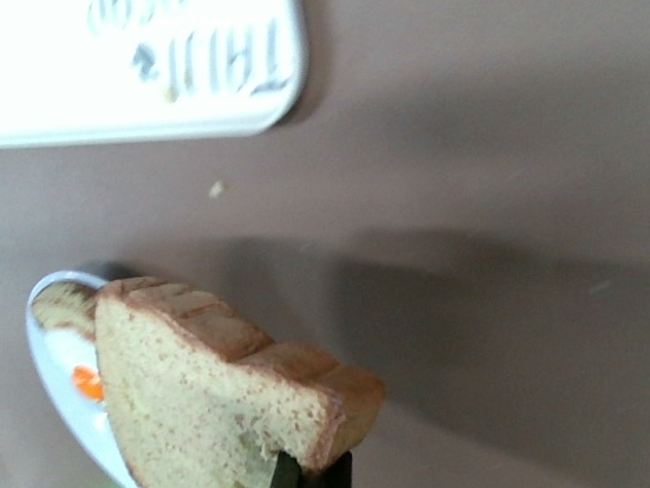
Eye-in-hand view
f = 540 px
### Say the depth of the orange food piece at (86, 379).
About 14.1 inches

